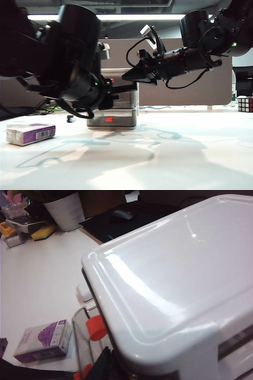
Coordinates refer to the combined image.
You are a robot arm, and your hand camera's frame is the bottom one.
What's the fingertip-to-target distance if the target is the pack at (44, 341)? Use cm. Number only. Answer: 21.8
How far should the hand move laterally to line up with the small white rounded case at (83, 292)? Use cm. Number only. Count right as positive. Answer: -8.7
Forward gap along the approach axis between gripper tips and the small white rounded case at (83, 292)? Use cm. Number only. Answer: 23.9
